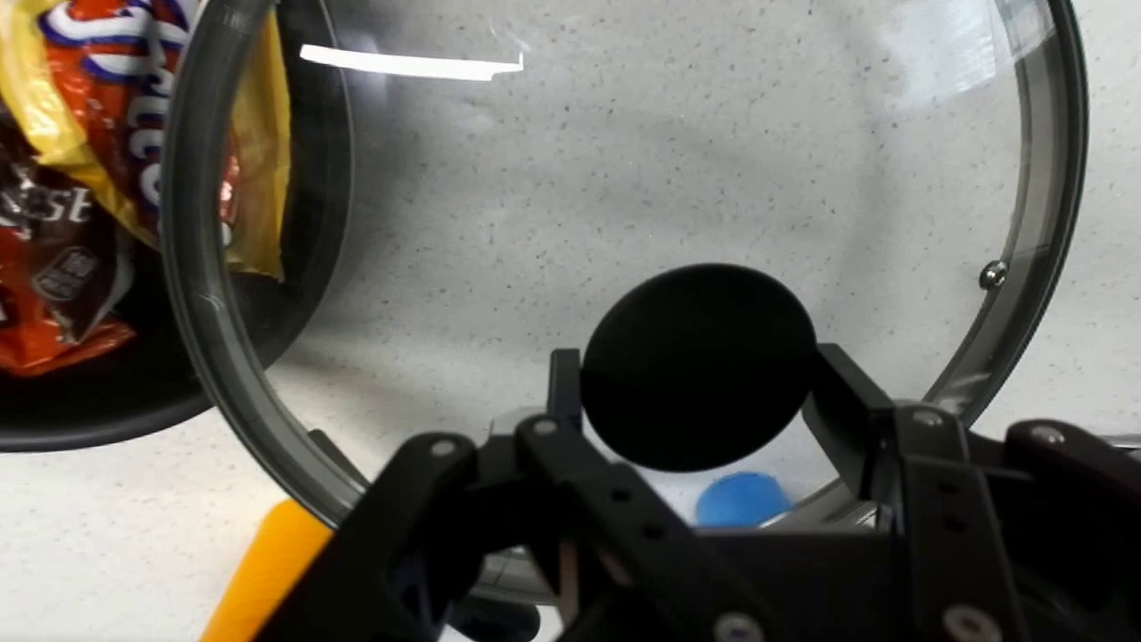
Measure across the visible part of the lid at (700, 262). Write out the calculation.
Actual span ≈ 28.0 cm
Edge pixels: (166, 262), (1062, 262)
Span in pixels = 1062 − 166 = 896 px
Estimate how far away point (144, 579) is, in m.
0.404
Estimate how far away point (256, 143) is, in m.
0.246
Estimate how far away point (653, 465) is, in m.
0.161
